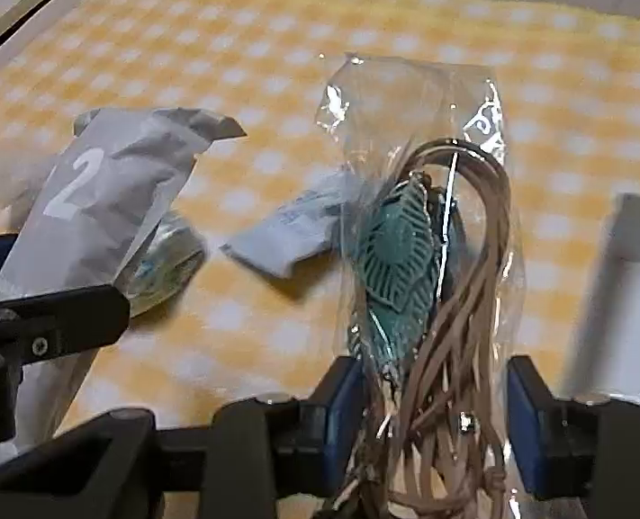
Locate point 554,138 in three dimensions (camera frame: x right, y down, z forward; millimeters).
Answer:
(160, -83, 434)

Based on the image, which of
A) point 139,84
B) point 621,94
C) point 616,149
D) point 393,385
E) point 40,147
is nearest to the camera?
point 393,385

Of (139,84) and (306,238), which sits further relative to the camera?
(139,84)

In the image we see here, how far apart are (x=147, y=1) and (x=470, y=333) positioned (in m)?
0.607

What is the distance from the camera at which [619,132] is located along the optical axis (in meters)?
0.424

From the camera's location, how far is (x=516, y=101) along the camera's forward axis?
46.4cm

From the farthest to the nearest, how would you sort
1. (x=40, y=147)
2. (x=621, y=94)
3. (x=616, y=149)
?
(x=40, y=147), (x=621, y=94), (x=616, y=149)

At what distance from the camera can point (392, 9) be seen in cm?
56.6

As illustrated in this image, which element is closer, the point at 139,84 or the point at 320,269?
the point at 320,269

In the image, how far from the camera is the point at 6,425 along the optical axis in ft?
0.418

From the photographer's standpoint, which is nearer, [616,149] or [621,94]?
[616,149]

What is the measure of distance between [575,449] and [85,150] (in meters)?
0.173

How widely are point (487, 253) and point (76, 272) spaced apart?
117 millimetres

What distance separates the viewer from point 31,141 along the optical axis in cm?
51.6

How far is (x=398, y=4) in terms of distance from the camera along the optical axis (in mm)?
569

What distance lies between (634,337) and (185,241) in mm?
264

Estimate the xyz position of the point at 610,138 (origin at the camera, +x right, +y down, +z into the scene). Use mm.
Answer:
(198, -82, 422)

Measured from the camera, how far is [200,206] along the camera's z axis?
17.56 inches

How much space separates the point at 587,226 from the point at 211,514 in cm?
35.7

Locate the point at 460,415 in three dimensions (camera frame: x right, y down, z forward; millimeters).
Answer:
(28, 32, 133)

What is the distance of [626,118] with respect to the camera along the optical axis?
43.0 centimetres

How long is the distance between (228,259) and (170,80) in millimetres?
210

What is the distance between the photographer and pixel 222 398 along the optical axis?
13.84 inches
